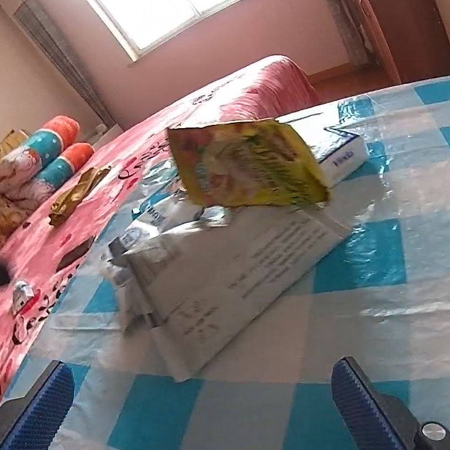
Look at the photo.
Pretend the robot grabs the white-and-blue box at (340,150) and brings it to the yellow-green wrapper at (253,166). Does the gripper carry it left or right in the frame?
left

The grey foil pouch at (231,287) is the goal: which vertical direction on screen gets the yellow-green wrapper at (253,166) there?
down

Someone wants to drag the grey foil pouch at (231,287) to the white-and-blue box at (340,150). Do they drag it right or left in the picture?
right

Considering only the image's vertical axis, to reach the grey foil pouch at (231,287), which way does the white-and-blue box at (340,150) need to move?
down

